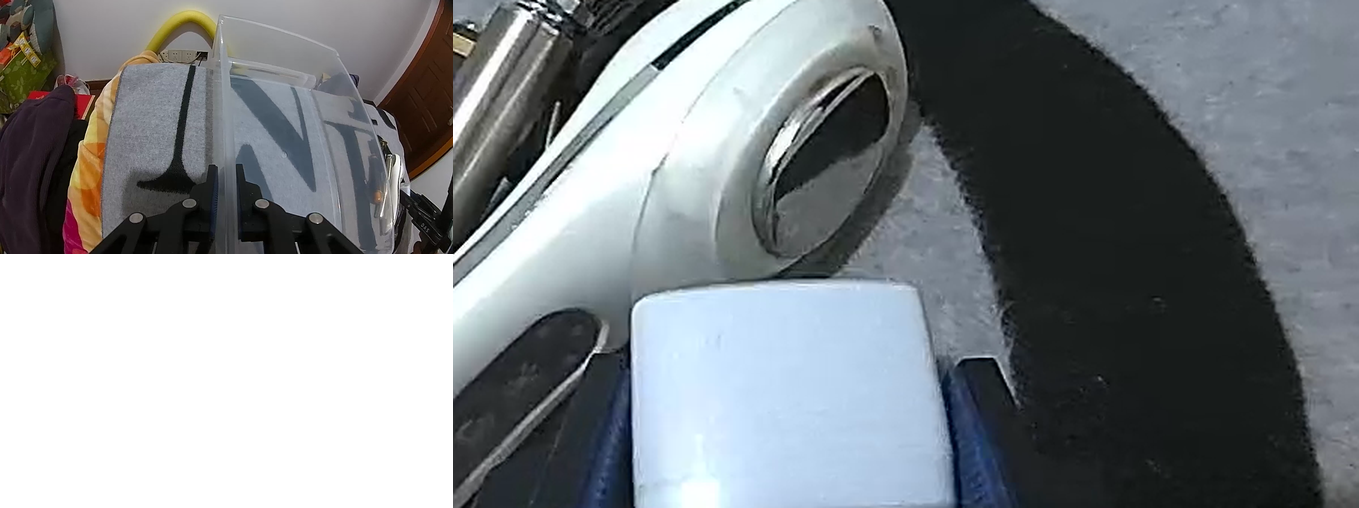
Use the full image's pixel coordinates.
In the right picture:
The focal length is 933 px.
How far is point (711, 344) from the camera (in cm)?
10.8
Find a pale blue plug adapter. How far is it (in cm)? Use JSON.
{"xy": [789, 410], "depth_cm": 10.3}
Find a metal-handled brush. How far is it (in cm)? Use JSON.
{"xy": [503, 63], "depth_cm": 14.8}
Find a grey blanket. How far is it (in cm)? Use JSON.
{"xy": [1181, 94], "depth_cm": 15.4}
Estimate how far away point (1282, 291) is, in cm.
12.9
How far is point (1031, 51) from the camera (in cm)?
16.5
